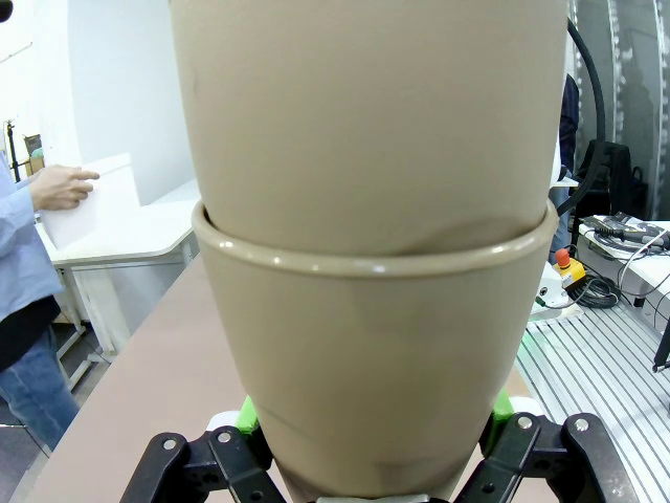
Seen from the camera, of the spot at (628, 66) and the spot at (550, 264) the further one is the spot at (628, 66).
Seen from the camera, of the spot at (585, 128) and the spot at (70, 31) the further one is the spot at (585, 128).
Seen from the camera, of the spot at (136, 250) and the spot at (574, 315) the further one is the spot at (136, 250).
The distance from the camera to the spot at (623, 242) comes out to 0.870 m.
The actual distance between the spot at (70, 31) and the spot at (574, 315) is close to 2.347 m.
